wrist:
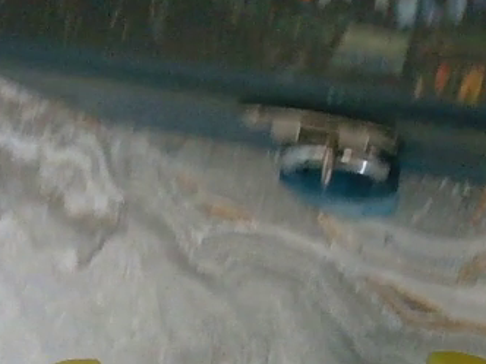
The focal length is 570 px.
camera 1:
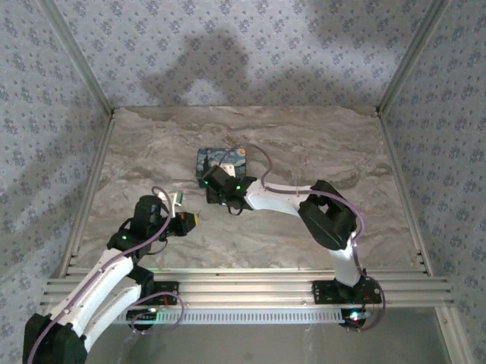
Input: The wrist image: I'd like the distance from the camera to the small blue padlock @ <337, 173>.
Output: Close to 4.4 in.
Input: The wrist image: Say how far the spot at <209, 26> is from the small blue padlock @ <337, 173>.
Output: About 1.8 in, straight-line.
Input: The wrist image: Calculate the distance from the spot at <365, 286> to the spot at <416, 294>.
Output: About 0.5 in.
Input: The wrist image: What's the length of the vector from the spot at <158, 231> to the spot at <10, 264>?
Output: That's roughly 1.8 in.
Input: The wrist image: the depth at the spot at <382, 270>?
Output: The spot at <382, 270> sits about 5.4 in away.
